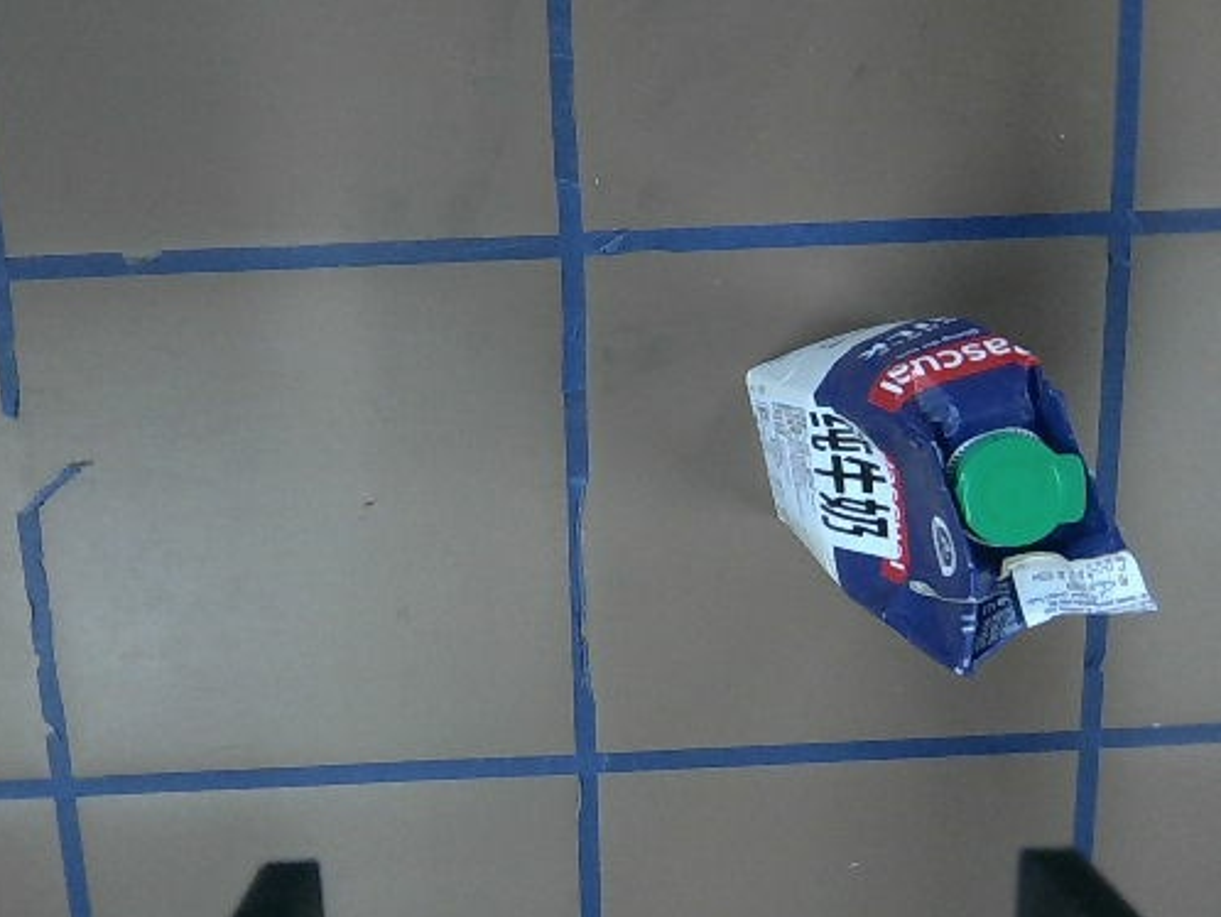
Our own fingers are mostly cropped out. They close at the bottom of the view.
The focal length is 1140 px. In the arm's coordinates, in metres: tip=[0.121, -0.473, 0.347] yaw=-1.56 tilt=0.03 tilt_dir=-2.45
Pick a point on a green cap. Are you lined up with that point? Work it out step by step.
Green cap: at (1018, 486)
Going straight down, the gripper lands at: (591, 492)
Gap right in the picture ≈ 0.113 m
Gap up in the picture ≈ 0.029 m
Picture right, in the arm's axes = (cos(yaw), sin(yaw)) = (cos(-1.56), sin(-1.56)) = (0.011, -1.000)
Picture up, in the arm's axes = (-sin(yaw), cos(yaw)) = (1.000, 0.011)
Move = gap right × picture right + gap up × picture up = 0.113 × (0.011, -1.000) + 0.029 × (1.000, 0.011) = (0.030, -0.113) m
Target = tip + move = (0.121, -0.473) + (0.030, -0.113) = (0.151, -0.586) m
Length of the move = √(0.030² + (-0.113)²) = 0.117 m
Lined up (within 0.02 m)? 0.117 ≥ 0.02, so no
